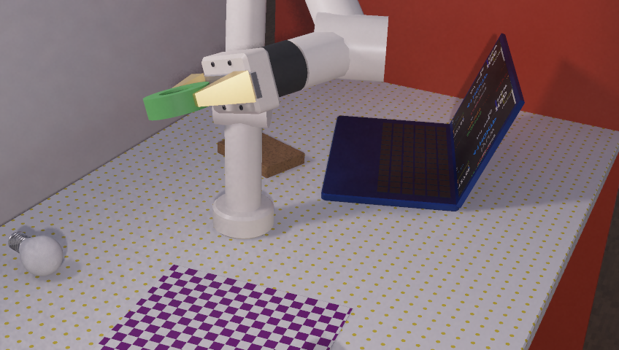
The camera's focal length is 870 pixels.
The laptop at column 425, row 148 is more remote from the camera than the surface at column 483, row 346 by 1.5 feet.
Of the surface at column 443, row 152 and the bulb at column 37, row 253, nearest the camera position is the bulb at column 37, row 253.
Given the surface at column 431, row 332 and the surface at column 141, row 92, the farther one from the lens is the surface at column 141, row 92.
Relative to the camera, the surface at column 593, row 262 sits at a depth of 5.6 feet.
